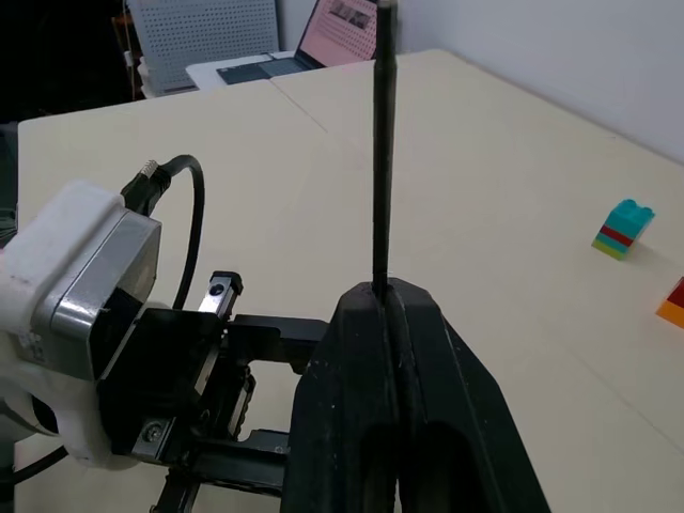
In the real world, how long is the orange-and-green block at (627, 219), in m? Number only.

0.053

